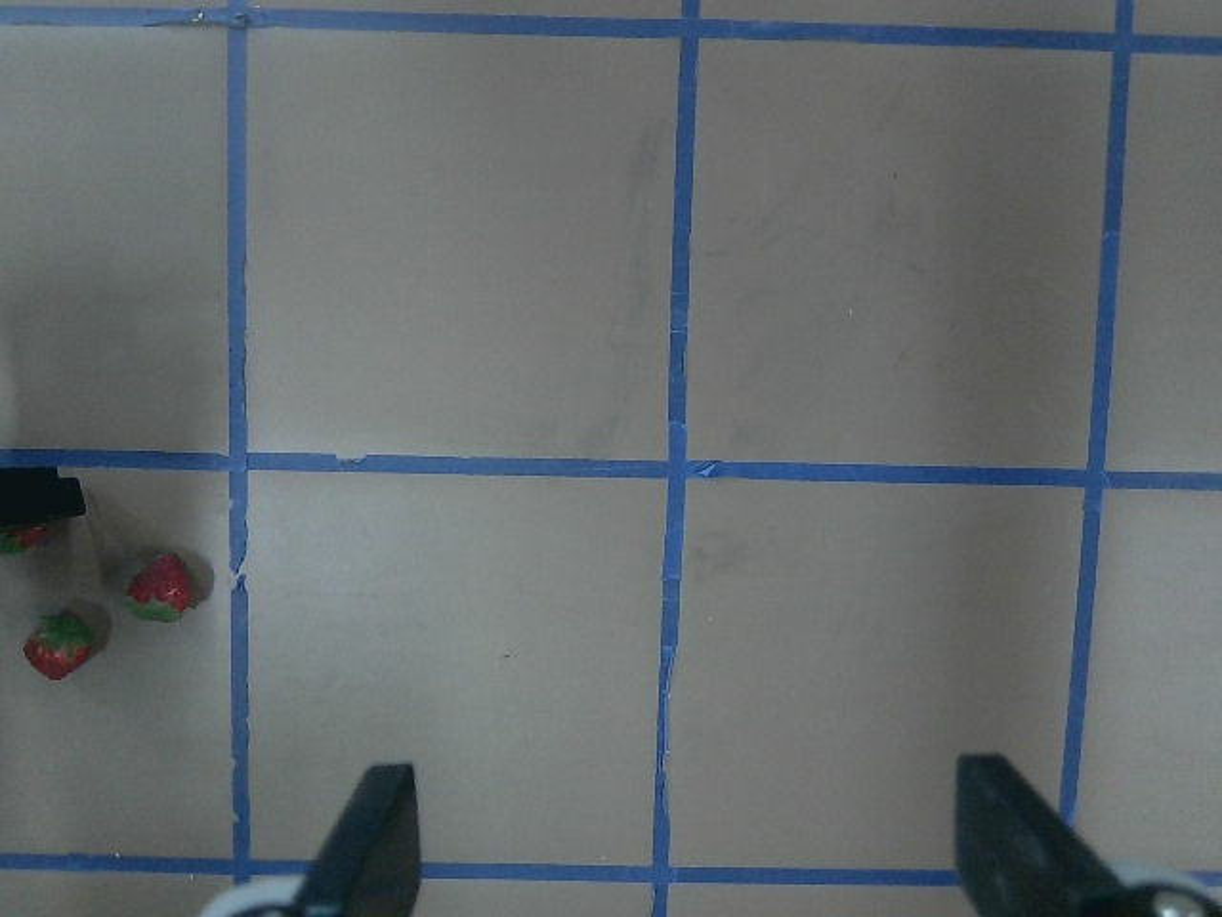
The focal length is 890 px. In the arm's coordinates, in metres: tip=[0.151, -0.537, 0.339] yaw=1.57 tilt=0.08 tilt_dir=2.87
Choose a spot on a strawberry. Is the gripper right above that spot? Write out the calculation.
Strawberry: at (58, 648)
Going straight down, the gripper lands at: (629, 547)
Gap right in the picture ≈ -0.308 m
Gap up in the picture ≈ -0.045 m
Picture right, in the arm's axes = (cos(yaw), sin(yaw)) = (cos(1.57), sin(1.57)) = (0.001, 1.000)
Picture up, in the arm's axes = (-sin(yaw), cos(yaw)) = (-1.000, 0.001)
Move = gap right × picture right + gap up × picture up = -0.308 × (0.001, 1.000) + (-0.045) × (-1.000, 0.001) = (0.045, -0.308) m
New position = tip + move = (0.151, -0.537) + (0.045, -0.308) = (0.196, -0.845) m
Distance to move = √(0.045² + (-0.308)²) = 0.311 m
Lined up (within 0.02 m)? 0.311 ≥ 0.02, so no
